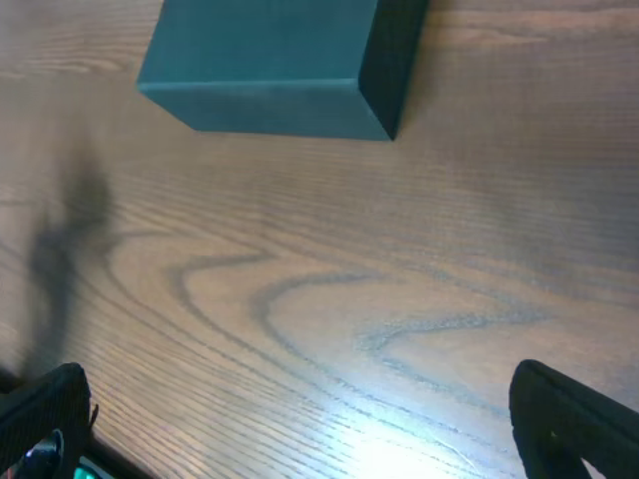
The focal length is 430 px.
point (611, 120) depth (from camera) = 26.7 centimeters
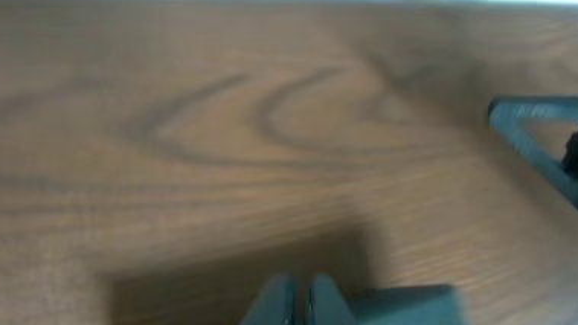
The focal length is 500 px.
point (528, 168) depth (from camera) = 51.9 centimeters
